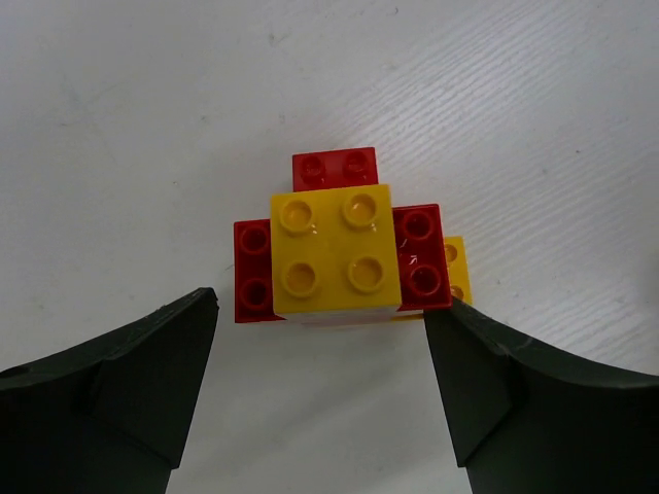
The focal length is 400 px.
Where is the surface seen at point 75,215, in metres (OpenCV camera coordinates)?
(-0.118, -0.017, 0.183)

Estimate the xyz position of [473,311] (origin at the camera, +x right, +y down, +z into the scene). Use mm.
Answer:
(40, 17, 115)

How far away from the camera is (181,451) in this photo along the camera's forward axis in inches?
4.67

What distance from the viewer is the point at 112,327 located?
0.615ft

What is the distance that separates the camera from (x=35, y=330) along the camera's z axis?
0.623ft

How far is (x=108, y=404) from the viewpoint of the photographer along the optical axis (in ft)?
0.26

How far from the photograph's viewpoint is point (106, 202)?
181 mm

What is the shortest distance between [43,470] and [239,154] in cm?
13.5

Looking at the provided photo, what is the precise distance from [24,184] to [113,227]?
4.6cm

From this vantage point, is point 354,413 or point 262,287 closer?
point 262,287

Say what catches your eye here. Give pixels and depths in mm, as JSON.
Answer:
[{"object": "yellow brick", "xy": [333, 251], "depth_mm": 100}]

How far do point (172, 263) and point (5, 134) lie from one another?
0.314 ft

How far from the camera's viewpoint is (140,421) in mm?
93

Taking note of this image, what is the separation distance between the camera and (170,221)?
0.593ft

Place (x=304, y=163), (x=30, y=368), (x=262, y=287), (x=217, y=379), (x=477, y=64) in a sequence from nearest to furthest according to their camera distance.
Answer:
(x=30, y=368) → (x=262, y=287) → (x=304, y=163) → (x=477, y=64) → (x=217, y=379)

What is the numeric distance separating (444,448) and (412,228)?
12.2 centimetres

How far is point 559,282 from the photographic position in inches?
6.83

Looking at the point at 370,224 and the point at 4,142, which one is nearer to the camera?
the point at 370,224
